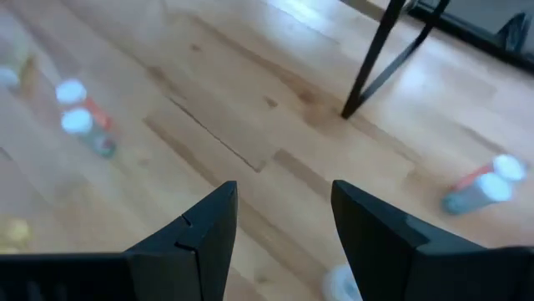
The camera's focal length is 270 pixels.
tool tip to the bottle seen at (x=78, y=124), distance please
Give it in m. Looks like 0.247 meters.
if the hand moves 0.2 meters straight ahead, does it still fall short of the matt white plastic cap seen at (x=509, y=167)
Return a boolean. False
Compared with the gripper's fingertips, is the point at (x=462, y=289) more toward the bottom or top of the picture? The point at (x=462, y=289) is closer to the bottom edge than the gripper's fingertips.
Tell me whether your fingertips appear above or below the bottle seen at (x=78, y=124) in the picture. In the picture, the fingertips are below the bottle seen at (x=78, y=124).
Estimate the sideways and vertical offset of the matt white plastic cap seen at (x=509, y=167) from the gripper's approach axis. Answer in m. It's 0.209 meters right and 0.046 meters down in the gripper's frame.
